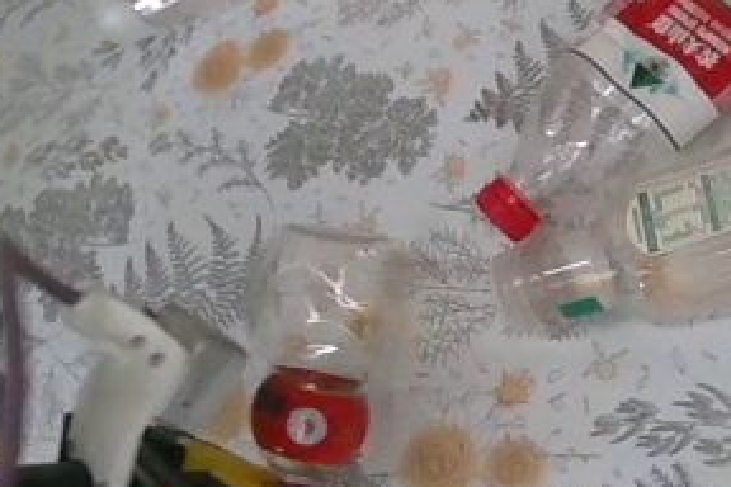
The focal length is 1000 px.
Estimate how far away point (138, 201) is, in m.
0.660
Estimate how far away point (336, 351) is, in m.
0.505
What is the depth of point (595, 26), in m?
0.488
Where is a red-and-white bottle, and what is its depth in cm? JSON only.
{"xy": [678, 46], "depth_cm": 46.9}
